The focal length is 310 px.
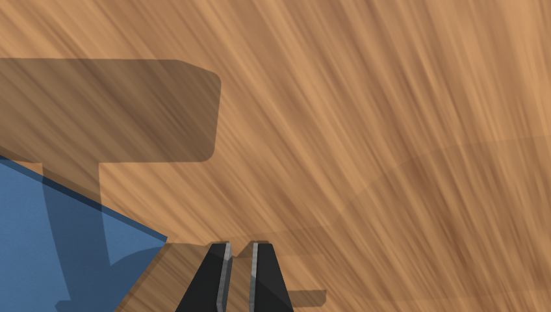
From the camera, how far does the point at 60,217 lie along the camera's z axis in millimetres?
119

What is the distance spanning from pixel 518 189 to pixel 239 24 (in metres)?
0.130

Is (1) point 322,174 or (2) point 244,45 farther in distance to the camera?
(1) point 322,174

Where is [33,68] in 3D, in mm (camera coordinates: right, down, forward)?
(-77, -28, 99)

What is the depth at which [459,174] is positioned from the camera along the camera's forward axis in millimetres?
126

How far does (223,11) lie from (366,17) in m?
0.044

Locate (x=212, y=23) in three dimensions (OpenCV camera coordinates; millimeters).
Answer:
(-19, -41, 96)

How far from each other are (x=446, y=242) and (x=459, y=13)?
0.314 ft

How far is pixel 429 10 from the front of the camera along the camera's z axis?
0.098 metres

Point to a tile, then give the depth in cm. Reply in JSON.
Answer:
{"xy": [65, 247], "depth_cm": 12.6}

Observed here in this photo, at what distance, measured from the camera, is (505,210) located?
13.5 cm

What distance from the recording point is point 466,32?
0.102 metres

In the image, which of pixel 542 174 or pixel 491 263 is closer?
pixel 542 174

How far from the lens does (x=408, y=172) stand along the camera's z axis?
124mm

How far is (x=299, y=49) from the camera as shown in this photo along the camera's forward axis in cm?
10.1

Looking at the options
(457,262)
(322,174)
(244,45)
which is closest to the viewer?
(244,45)

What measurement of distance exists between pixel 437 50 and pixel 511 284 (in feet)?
0.423

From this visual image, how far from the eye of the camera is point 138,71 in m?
0.101
